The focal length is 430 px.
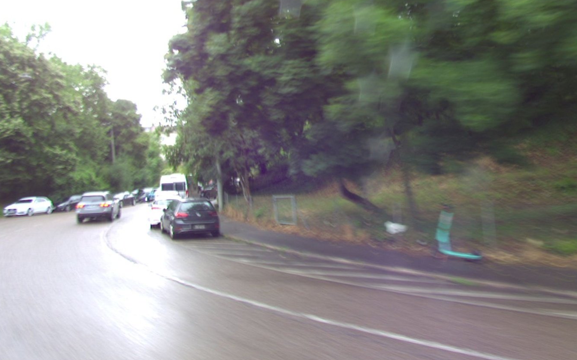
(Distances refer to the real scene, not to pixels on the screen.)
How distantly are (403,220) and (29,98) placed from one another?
36.6m

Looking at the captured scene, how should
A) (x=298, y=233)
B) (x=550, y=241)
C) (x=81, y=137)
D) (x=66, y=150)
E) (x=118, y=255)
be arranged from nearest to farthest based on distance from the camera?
(x=550, y=241)
(x=118, y=255)
(x=298, y=233)
(x=66, y=150)
(x=81, y=137)

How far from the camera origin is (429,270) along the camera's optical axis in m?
9.19

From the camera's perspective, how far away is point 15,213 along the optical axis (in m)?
33.2

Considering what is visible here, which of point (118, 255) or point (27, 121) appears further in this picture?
point (27, 121)

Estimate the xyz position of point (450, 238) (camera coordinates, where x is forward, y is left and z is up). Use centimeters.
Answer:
(953, -362, -128)

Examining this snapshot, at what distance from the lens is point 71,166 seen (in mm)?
40684

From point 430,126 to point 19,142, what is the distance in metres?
37.3

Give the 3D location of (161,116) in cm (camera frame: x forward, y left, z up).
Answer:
(2050, 604, 293)

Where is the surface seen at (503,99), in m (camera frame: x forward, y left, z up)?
(7.10, -3.53, 1.28)

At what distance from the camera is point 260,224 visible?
696 inches

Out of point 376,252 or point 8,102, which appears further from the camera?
point 8,102

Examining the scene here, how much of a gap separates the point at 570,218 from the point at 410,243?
391 centimetres

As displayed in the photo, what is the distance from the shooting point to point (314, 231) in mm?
14170

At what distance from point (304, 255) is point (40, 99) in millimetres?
36365

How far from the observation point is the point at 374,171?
11.5m

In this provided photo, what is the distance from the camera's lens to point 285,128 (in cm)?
1313

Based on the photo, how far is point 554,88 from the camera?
9804mm

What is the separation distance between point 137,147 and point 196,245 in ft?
158

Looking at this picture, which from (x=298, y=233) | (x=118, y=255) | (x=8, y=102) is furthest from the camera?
(x=8, y=102)

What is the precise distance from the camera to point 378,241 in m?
11.6

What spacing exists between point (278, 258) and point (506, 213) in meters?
7.40

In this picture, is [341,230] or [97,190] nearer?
[341,230]
